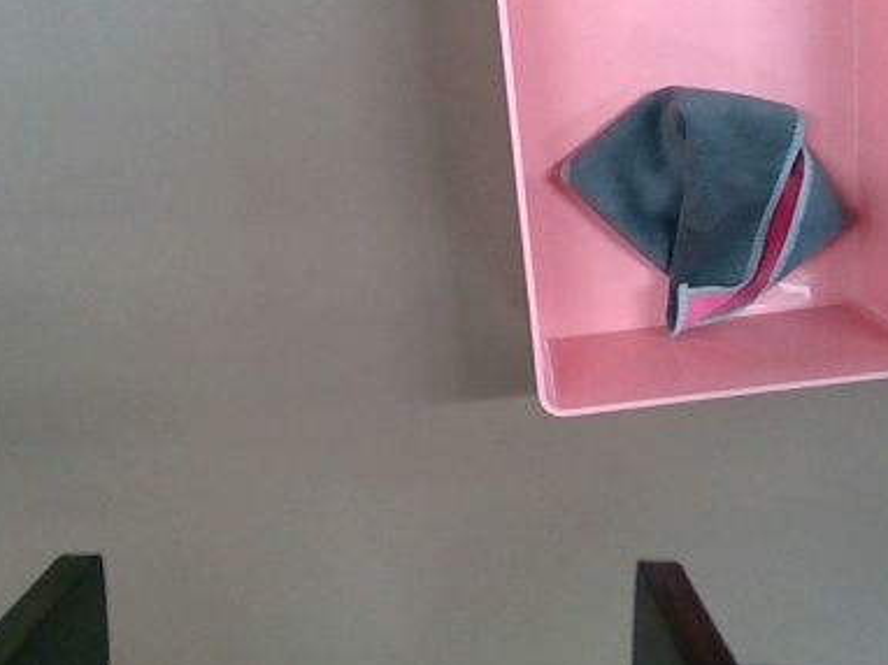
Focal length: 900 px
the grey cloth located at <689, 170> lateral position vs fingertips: Right: 17.1 cm.
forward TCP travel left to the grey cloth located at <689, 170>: 40.6 cm.
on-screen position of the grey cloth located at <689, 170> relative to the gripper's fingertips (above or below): Above.
